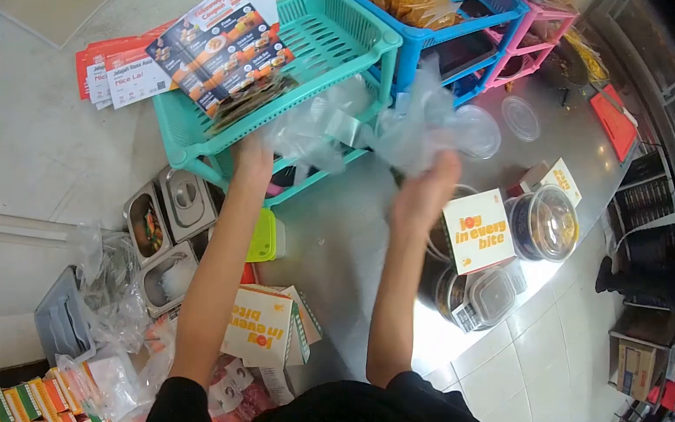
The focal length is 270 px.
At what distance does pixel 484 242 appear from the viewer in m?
0.36

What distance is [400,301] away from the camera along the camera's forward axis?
0.31 metres

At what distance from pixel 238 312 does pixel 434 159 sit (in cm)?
33.8

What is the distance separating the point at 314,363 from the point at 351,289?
199mm

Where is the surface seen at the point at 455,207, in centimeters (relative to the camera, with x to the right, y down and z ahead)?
(17.9, -0.7, 37.7)

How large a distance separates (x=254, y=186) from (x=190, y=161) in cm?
9.1

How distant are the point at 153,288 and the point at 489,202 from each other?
2.223 ft

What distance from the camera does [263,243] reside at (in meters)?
0.46

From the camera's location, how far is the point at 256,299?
352mm

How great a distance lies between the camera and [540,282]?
50.2cm

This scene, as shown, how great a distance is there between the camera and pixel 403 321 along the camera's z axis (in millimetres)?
312

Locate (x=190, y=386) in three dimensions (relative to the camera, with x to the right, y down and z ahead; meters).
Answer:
(-0.145, 0.176, 0.196)

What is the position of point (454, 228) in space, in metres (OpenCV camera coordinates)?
(0.174, 0.023, 0.369)

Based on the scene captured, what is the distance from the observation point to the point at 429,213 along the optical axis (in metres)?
0.30

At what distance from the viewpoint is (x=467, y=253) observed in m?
0.36

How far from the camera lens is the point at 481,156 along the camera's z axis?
21.88 inches
